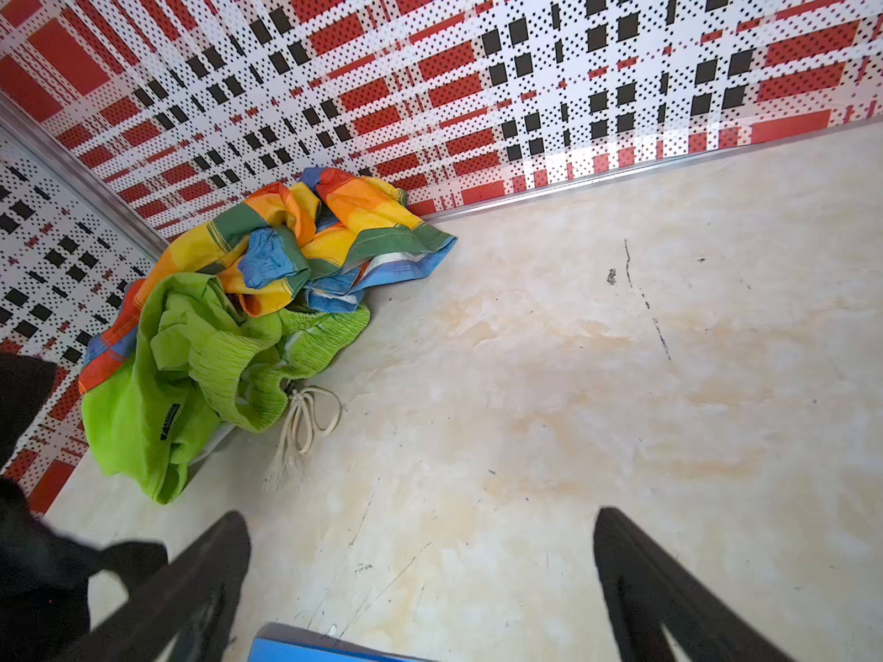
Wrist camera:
Is the white drawstring positioned to the right of the end effector?
a: No
b: Yes
Answer:
a
Which direction in the image, down or up, should the lime-green garment @ [211, 364] be moved toward the rainbow patchwork cloth @ [317, 240]?
a: down
b: up
Answer:
b
Judging by the photo, are the gripper fingertips left of the lime-green garment @ [211, 364] or right of it?
a: left
b: right
Answer:
b
Compared with the rainbow patchwork cloth @ [317, 240], is the white drawstring down or up in the picture?
a: up
b: down
Answer:
b
If a person nudged the rainbow patchwork cloth @ [317, 240] into line with the gripper, toward which side of the image would they nudge it?
a: left
b: right
Answer:
b
